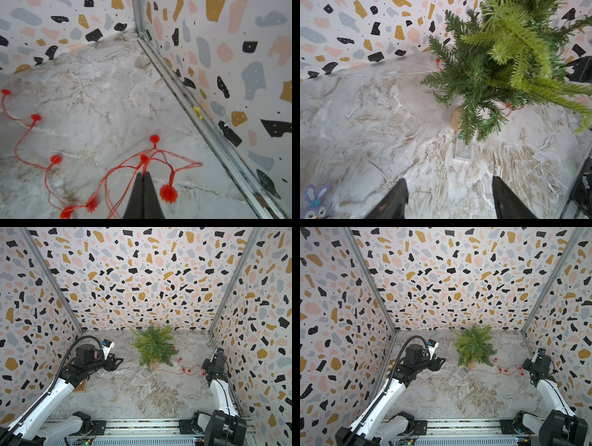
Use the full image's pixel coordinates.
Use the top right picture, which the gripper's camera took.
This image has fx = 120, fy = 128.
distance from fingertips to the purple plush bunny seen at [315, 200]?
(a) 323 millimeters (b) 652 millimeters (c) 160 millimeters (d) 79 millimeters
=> (a)
